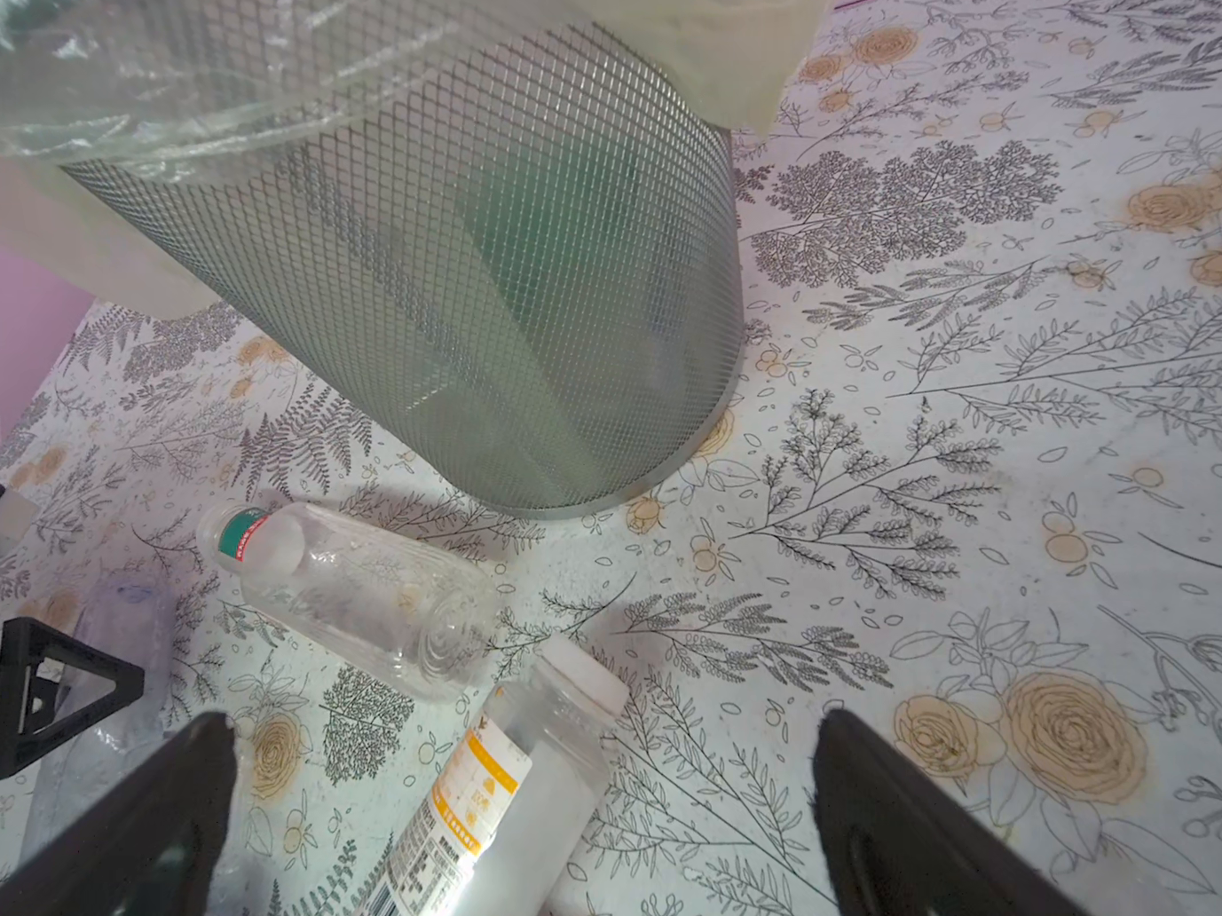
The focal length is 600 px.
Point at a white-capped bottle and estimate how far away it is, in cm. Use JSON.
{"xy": [484, 848], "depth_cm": 21.8}
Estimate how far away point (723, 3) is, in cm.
16.7
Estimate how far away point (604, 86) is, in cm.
15.8
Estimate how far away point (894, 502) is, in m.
0.273
